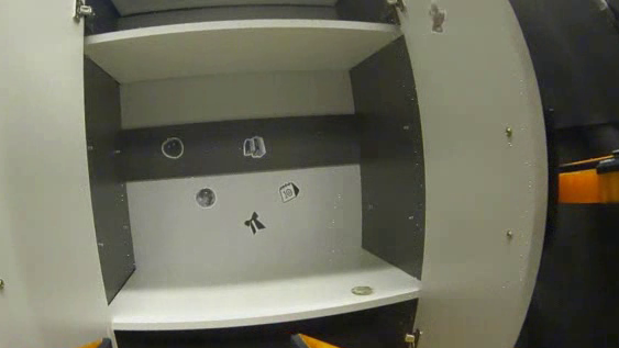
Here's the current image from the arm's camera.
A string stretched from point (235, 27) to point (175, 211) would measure 40.2 cm.
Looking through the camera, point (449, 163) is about 43.3 cm away.
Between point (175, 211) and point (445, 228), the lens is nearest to point (445, 228).
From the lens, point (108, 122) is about 50.2 cm away.
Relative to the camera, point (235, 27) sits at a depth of 43.5 cm.
